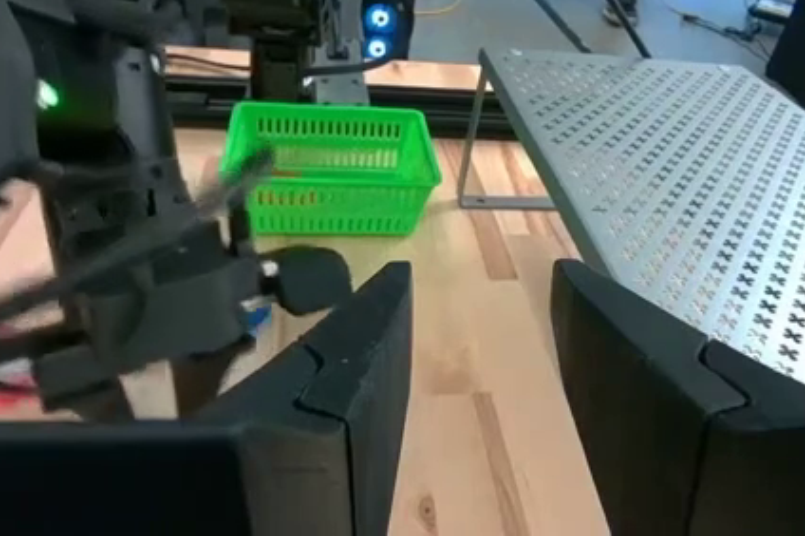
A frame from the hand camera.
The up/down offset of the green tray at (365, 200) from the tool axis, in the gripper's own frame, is 10.5 cm down.
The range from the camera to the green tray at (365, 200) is 44.3 cm.
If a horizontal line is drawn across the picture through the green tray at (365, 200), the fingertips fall below it.
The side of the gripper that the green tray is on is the left.
